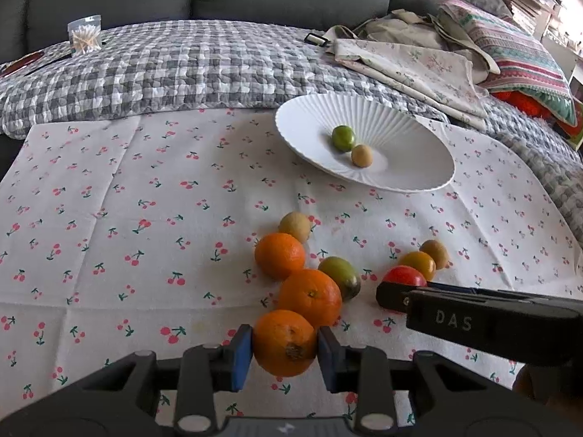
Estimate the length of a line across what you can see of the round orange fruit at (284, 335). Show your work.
True size ≈ 3.1 cm
Opposite edges: (284, 310), (284, 376)
Size in pixels = 376 - 310 = 66 px
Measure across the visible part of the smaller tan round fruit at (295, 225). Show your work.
True size ≈ 2.5 cm
Opposite edges: (282, 218), (309, 232)
Size in pixels = √((309 - 282)² + (232 - 218)²) = 30 px
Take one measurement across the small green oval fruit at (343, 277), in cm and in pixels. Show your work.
True size ≈ 3.5 cm
Opposite edges: (327, 258), (356, 294)
Size in pixels = √((356 - 327)² + (294 - 258)²) = 46 px
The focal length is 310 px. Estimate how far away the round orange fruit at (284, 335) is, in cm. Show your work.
Distance from the camera = focal length × true size / size in pixels = 310 × 3.1 / 66 = 14.6 cm
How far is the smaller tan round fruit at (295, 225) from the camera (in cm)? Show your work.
Distance from the camera = focal length × true size / size in pixels = 310 × 2.5 / 30 = 25.8 cm
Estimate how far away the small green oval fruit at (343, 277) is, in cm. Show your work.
Distance from the camera = focal length × true size / size in pixels = 310 × 3.5 / 46 = 23.6 cm
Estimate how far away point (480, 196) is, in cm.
35.3
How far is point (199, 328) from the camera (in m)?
0.206
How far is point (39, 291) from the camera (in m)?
0.198
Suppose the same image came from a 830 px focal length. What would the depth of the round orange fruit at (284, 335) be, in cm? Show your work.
Distance from the camera = focal length × true size / size in pixels = 830 × 3.1 / 66 = 39.0 cm
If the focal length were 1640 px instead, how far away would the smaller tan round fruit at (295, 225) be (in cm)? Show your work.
Distance from the camera = focal length × true size / size in pixels = 1640 × 2.5 / 30 = 136.7 cm
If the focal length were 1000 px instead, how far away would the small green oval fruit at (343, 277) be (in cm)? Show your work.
Distance from the camera = focal length × true size / size in pixels = 1000 × 3.5 / 46 = 76.1 cm
